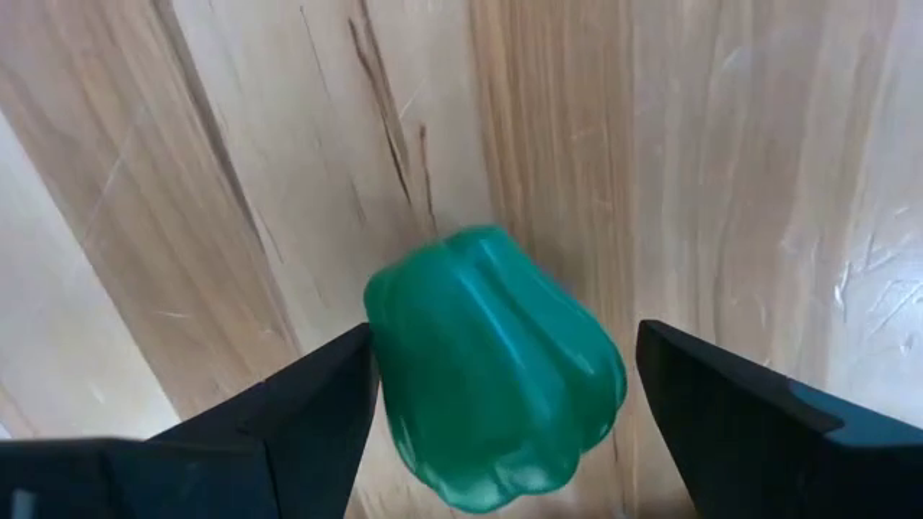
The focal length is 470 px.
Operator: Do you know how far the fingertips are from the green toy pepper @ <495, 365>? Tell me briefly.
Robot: The Euclidean distance from the gripper fingertips to the green toy pepper @ <495, 365> is 2.3 centimeters.
